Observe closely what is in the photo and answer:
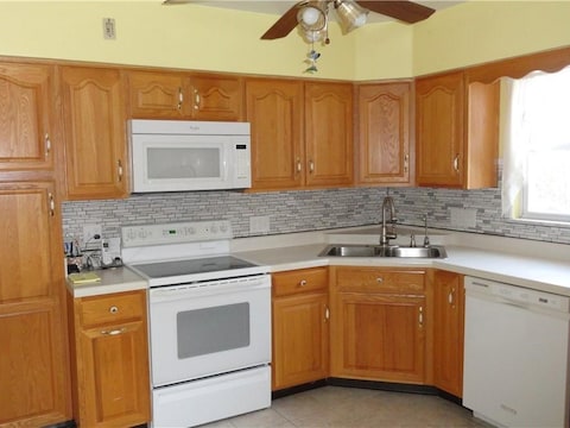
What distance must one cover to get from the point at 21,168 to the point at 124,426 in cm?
148

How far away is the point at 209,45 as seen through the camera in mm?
3042

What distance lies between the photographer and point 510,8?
9.55 ft

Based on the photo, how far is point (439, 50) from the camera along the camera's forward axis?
334cm

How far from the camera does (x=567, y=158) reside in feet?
10.2

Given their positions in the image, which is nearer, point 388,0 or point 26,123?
point 388,0

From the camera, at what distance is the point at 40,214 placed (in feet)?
8.69

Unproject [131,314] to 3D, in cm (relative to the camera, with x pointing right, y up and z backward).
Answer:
(-83, -54, -269)

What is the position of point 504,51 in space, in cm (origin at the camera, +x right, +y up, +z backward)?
(125, 92, -297)

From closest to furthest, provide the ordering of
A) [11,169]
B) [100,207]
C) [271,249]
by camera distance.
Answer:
[11,169] < [100,207] < [271,249]

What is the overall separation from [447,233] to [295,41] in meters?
1.73

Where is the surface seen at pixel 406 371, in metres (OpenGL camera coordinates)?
(0.77, -0.99, -3.26)

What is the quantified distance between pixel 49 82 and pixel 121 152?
518 millimetres

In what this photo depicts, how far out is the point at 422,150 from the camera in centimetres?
354

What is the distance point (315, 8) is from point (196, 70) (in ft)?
4.22

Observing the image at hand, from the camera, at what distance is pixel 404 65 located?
352cm

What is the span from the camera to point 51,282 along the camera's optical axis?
2.70m

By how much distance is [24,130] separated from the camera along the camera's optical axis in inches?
101

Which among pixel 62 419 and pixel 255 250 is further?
pixel 255 250

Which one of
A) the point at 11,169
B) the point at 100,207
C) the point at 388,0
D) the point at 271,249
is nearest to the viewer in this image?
the point at 388,0

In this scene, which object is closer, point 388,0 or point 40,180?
point 388,0

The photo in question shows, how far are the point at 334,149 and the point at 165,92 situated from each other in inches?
49.3

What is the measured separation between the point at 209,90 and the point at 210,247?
1.04 metres
